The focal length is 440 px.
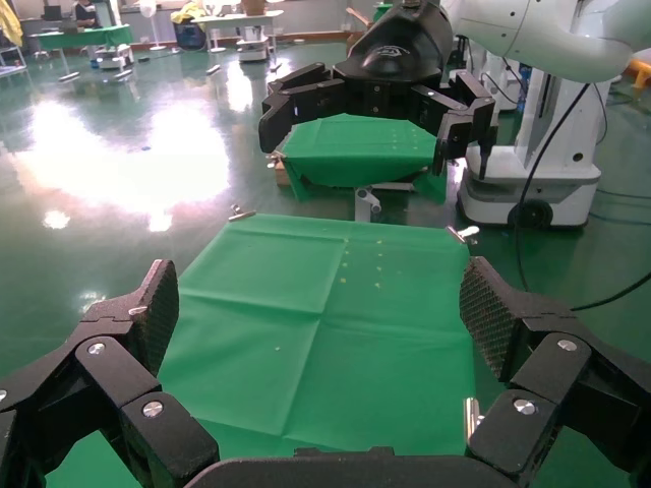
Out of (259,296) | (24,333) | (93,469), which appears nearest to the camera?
(93,469)

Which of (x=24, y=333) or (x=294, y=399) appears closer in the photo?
(x=294, y=399)

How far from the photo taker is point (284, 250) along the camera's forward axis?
0.99 meters

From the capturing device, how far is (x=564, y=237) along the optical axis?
208.6cm

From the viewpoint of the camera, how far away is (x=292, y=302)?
2.755ft

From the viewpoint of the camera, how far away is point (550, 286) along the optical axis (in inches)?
70.44

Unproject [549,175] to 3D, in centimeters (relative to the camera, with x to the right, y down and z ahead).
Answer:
(97.3, -29.9, 201.2)

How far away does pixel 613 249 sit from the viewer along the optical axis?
2.01 metres

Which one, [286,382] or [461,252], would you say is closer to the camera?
[286,382]

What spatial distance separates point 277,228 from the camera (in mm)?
1063

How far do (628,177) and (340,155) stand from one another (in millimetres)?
1961

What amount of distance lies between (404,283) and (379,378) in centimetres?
25.2

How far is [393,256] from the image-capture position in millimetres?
978

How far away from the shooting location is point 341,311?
82.8 centimetres

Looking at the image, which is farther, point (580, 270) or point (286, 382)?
point (580, 270)

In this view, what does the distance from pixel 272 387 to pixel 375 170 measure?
43.80 inches

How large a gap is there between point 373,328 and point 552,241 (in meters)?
1.58

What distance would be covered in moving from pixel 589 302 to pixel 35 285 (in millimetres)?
2286

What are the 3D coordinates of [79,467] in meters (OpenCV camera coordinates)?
(-0.322, 0.293, 0.548)

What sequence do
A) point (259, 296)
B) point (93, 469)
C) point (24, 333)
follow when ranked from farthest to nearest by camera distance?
point (24, 333), point (259, 296), point (93, 469)

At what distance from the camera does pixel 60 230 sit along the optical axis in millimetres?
2271

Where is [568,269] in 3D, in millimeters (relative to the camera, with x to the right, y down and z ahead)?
(982, 107, 1877)

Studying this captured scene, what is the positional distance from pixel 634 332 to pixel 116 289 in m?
2.00
